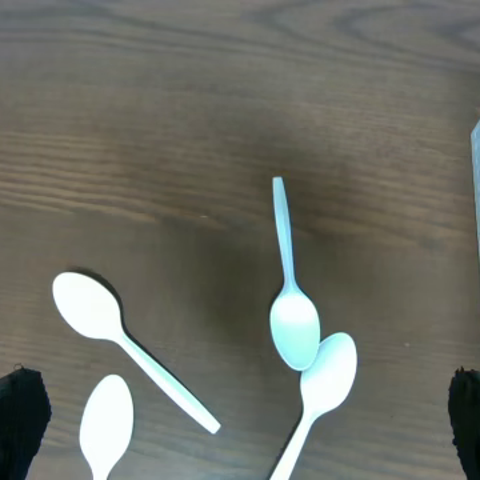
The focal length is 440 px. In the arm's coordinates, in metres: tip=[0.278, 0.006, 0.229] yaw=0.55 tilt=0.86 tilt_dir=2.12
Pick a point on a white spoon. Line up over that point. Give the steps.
White spoon: pixel (295, 320)
Spot straight below the gripper: (240, 416)
Offset right in the picture ≈ 0.040 m
Offset up in the picture ≈ 0.068 m
Picture right, in the arm's axes = (cos(yaw), sin(yaw)) = (cos(0.55), sin(0.55)) = (0.853, 0.523)
Picture up, in the arm's axes = (-sin(yaw), cos(yaw)) = (-0.523, 0.853)
Move = offset right * picture right + offset up * picture up = 0.040 * (0.853, 0.523) + 0.068 * (-0.523, 0.853) = (-0.001, 0.079) m
New position = tip + move = (0.278, 0.006) + (-0.001, 0.079) = (0.277, 0.085) m
Length of the move = sqrt((-0.001)^2 + 0.079^2) = 0.079 m
Lined up before moving (within 0.02 m)? 0.079 >= 0.02, so no
